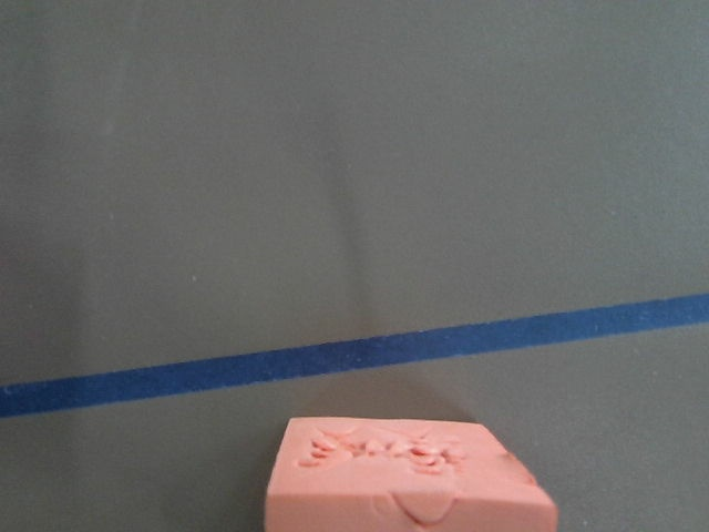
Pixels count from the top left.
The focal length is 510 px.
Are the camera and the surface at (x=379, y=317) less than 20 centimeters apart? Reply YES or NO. YES
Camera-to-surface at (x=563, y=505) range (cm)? Close to 16.9 centimeters.
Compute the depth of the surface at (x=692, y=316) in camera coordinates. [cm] Somewhere near 17.3 centimeters.
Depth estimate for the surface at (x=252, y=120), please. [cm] Somewhere near 16.4 centimeters.
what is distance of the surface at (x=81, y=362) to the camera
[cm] That's 15.9 centimeters.
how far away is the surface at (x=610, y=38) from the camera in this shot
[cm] 17.2 centimeters, roughly.
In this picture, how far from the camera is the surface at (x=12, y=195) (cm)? Its depth is about 15.8 centimeters.
